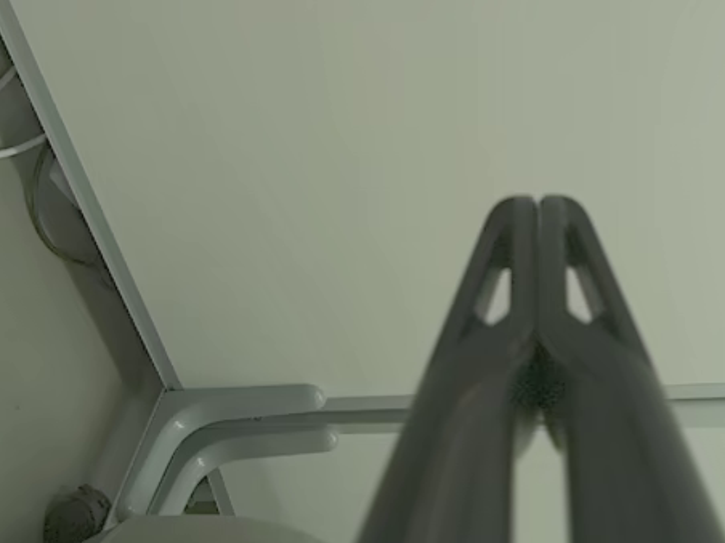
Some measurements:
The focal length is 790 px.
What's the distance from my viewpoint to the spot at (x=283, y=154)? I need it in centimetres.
roughly 74 cm
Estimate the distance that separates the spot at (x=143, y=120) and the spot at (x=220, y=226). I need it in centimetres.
roughly 13 cm
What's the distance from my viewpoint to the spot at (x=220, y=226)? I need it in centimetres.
roughly 81 cm
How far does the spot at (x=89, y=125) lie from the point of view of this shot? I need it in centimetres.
roughly 76 cm
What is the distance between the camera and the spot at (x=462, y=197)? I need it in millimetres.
roughly 735 mm
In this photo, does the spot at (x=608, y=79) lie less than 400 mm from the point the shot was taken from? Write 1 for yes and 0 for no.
0
